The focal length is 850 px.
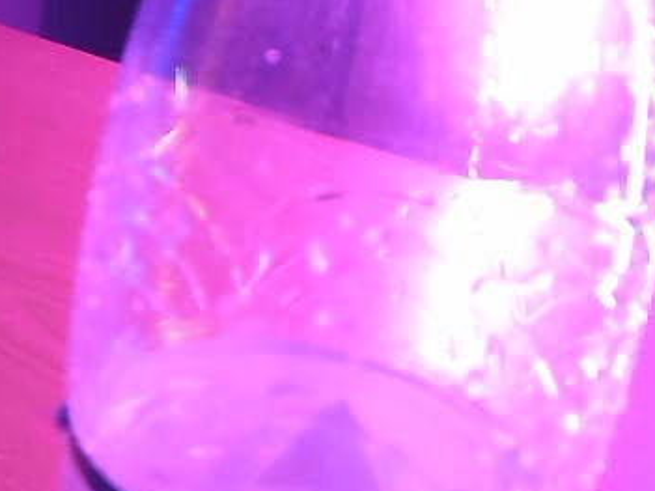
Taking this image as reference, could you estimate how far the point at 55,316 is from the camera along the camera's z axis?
1.198 feet

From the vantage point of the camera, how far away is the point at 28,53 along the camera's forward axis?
806 mm

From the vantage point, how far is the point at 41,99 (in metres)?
0.668

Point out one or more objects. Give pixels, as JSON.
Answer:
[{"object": "bottle", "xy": [368, 353]}]

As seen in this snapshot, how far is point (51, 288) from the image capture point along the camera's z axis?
15.26 inches

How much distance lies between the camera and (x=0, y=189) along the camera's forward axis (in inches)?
19.17

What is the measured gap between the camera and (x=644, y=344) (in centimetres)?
44.3

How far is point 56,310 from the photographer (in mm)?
371
